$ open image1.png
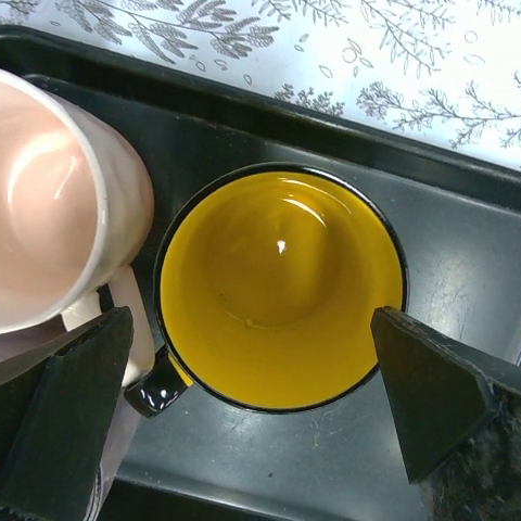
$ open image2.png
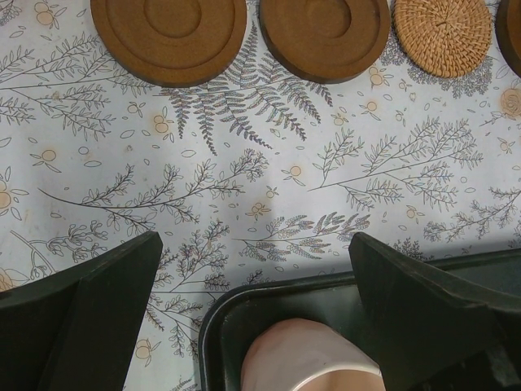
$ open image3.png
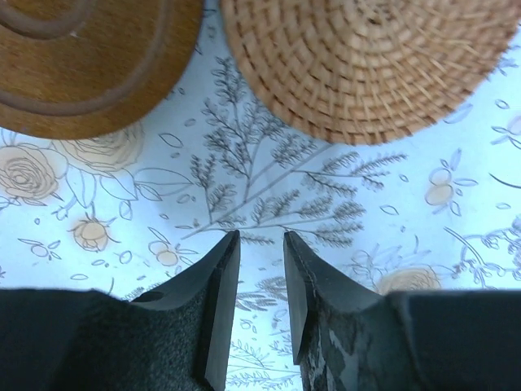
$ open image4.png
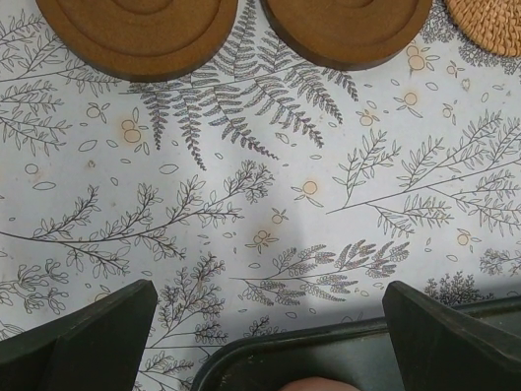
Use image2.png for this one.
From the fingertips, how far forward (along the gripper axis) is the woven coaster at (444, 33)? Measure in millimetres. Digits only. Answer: 208
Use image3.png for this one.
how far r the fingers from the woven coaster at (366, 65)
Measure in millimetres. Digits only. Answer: 85
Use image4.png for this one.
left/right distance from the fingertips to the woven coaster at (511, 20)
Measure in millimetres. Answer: right by 158
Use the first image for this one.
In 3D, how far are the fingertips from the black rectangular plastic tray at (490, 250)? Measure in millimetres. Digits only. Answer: 153
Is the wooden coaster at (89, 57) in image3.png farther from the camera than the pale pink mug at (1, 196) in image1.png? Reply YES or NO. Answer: NO.
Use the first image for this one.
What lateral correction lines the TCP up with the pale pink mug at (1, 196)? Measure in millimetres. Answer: left by 124
